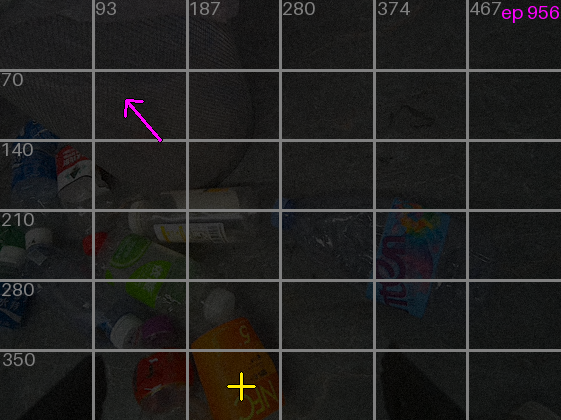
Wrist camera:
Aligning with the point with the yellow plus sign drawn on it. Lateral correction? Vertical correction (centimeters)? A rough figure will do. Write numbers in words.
Right zero centimetres and down seventeen centimetres.
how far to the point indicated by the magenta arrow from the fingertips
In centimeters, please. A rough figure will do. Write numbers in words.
Twenty-four centimetres.
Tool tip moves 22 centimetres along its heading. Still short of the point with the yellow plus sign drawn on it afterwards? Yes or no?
No.
